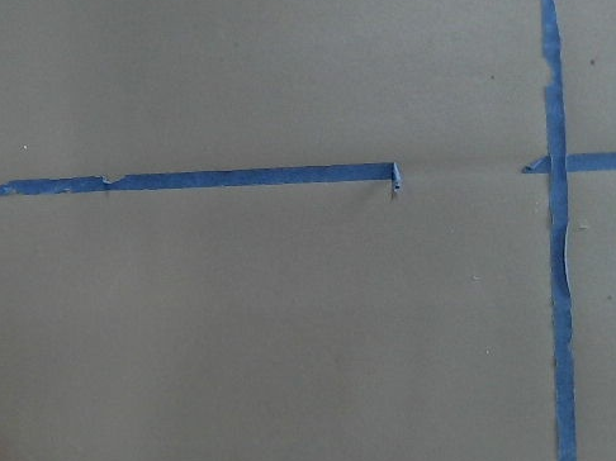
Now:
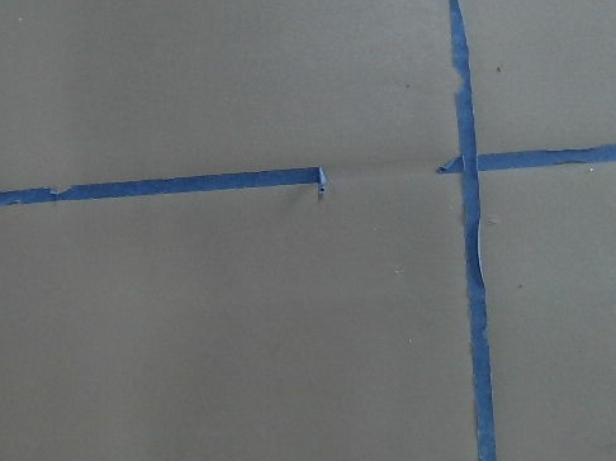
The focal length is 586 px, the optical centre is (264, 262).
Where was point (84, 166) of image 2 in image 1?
[139, 154]
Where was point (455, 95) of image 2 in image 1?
[544, 89]
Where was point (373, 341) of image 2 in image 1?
[447, 351]
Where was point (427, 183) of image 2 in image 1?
[511, 183]
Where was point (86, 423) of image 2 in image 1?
[137, 427]
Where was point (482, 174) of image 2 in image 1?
[571, 175]
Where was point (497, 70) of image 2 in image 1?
[591, 63]
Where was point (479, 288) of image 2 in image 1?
[565, 297]
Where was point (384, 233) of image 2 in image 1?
[462, 236]
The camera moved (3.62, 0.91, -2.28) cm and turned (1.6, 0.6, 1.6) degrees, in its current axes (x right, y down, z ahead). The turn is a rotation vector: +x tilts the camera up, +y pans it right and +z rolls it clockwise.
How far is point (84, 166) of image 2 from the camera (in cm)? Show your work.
Match in image 1: (139, 154)
Lens distortion: small
Corrected for the turn = (139, 154) rotated by (-1.6, -0.6, -1.6) degrees = (130, 174)
Shift in x = 130 - 84 = 46 px
Pixels from centre = 130 - 264 = -134 px
Depth = (focal length * move right - pixels from centre * move ahead) / shift = (586 * 3.62 - (-134) * (-2.28)) / 46 = (2121.32 - 305.52) / 46 = 1815.8 / 46 = 39.5 cm
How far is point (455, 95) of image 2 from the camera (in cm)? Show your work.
Match in image 1: (544, 89)
Lens distortion: small
Corrected for the turn = (544, 89) rotated by (-1.6, -0.6, -1.6) degrees = (530, 100)
Shift in x = 530 - 455 = 75 px
Pixels from centre = 530 - 264 = 266 px
Depth = (focal length * move right - pixels from centre * move ahead) / shift = (586 * 3.62 - 266 * (-2.28)) / 75 = (2121.32 - (-606.48)) / 75 = 2727.8 / 75 = 36.4 cm
